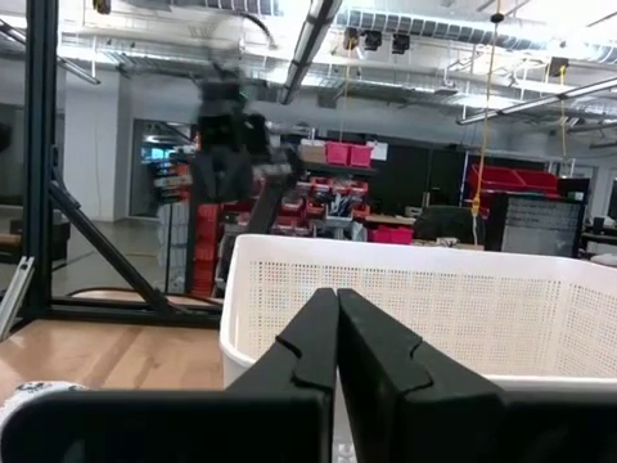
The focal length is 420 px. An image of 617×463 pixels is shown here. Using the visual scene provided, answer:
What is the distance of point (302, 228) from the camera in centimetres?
224.2

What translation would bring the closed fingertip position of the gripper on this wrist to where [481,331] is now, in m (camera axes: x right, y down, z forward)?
(0.169, 0.082, 0.320)

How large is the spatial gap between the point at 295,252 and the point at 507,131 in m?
4.61

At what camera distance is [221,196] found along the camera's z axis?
1.600 feet

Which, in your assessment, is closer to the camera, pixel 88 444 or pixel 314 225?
pixel 88 444

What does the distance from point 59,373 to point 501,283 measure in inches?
21.11

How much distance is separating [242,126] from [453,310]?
32.4 centimetres

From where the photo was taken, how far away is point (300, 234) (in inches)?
88.30

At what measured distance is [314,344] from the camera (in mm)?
72

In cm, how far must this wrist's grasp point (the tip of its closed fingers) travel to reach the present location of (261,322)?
30.6

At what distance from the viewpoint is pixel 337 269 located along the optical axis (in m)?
0.41

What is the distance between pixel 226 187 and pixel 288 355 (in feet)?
1.44

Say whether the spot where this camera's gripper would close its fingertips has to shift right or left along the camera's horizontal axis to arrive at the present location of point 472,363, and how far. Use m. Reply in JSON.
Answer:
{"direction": "right", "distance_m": 0.161}

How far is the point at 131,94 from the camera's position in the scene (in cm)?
442.9

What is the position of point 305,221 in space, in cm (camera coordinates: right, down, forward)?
(-2.0, -5.1, 224.0)

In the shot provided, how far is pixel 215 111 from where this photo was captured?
50.3 cm

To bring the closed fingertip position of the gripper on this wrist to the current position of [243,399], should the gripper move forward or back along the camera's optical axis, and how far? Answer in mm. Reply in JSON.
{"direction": "back", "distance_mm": 74}

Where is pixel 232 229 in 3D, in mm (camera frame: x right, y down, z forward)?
(-429, -10, 2316)

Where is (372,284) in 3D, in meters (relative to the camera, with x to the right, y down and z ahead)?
(0.063, 0.053, 0.416)

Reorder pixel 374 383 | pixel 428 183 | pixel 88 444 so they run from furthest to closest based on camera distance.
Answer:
1. pixel 428 183
2. pixel 374 383
3. pixel 88 444

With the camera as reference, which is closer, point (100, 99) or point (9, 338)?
point (9, 338)

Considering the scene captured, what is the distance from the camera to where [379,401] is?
66 mm

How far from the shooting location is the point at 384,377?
0.06 metres

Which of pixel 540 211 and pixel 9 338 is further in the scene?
pixel 540 211

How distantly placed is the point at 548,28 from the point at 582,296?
12.727 ft

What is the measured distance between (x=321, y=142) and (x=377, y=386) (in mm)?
2157

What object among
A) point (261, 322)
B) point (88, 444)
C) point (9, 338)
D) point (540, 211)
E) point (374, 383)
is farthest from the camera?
point (540, 211)
